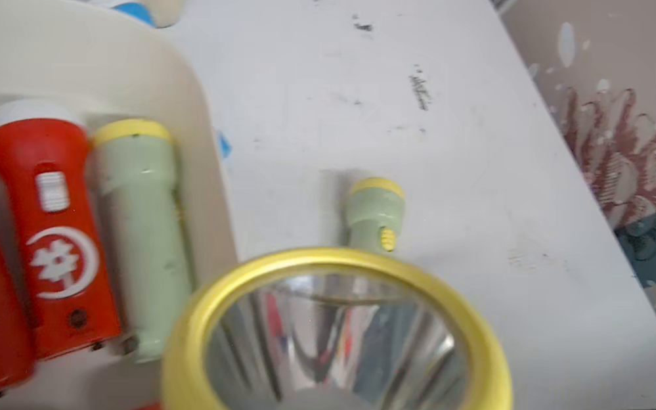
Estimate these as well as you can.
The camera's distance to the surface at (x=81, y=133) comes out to 228 mm.
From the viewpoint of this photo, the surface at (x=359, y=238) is 324 mm away.
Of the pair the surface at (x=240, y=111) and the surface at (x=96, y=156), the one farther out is the surface at (x=240, y=111).
